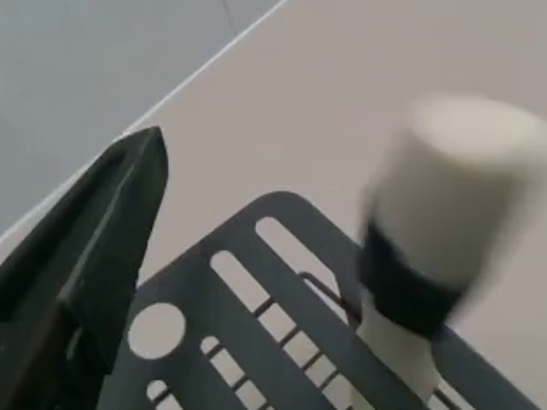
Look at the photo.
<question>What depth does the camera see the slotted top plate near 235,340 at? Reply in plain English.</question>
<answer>The slotted top plate near 235,340 appears at a camera distance of 156 millimeters.</answer>
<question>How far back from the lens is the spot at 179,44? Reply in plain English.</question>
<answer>The spot at 179,44 lies at roughly 613 millimeters from the camera.</answer>
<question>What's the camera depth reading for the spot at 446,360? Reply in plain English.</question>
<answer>The distance between the camera and the spot at 446,360 comes out to 144 millimeters.</answer>
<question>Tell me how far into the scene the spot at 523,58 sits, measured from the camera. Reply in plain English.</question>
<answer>Measured from the camera, the spot at 523,58 is 518 millimeters away.</answer>
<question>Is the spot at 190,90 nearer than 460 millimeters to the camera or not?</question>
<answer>No</answer>
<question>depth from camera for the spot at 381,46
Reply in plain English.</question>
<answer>The camera sees the spot at 381,46 at a depth of 539 millimeters.</answer>
